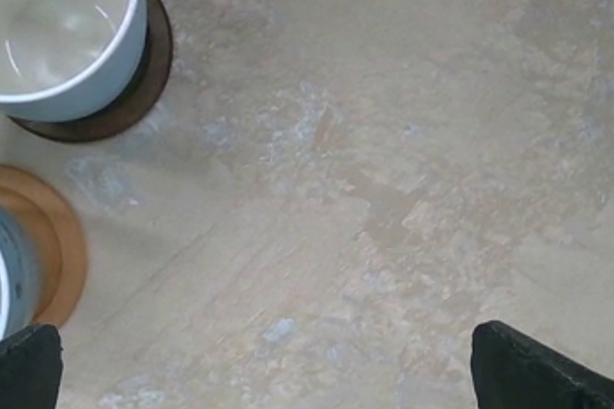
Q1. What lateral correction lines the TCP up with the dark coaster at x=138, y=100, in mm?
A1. left: 60 mm

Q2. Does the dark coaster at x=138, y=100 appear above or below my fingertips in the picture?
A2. above

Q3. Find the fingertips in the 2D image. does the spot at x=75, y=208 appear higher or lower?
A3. higher

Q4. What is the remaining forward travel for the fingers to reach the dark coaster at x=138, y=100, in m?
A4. 0.182 m

